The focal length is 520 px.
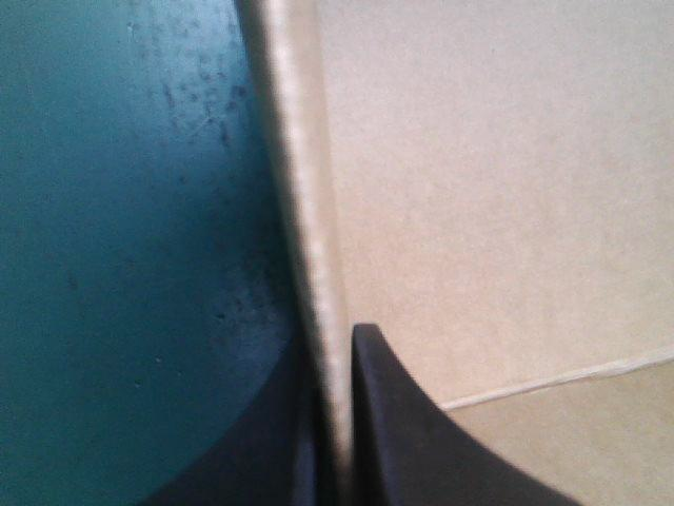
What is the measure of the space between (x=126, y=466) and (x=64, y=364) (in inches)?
2.00

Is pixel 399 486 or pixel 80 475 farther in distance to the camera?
pixel 80 475

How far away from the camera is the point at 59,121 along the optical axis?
0.645ft

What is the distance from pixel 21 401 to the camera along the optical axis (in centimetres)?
20.7

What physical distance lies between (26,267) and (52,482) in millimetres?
89

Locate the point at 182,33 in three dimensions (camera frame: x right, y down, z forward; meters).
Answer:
(-0.057, -0.074, 0.200)

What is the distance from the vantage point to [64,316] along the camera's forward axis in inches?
8.11

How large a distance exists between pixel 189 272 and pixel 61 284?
4.8 centimetres

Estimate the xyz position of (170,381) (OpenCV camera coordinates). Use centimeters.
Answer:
(-6.8, 6.4, 21.8)

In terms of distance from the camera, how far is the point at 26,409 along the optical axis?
0.207m

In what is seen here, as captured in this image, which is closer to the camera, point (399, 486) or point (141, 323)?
point (399, 486)

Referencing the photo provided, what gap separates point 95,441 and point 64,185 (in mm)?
105

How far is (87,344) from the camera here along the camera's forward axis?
0.687 feet

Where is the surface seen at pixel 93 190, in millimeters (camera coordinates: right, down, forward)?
(-92, -14, 202)

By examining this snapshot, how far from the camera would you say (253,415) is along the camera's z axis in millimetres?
81

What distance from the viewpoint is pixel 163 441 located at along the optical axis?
0.221 meters

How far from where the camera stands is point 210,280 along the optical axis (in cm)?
21.6

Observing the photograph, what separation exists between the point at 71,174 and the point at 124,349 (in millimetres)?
72

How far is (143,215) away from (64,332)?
5.5 centimetres

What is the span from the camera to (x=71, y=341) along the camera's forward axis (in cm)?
20.8
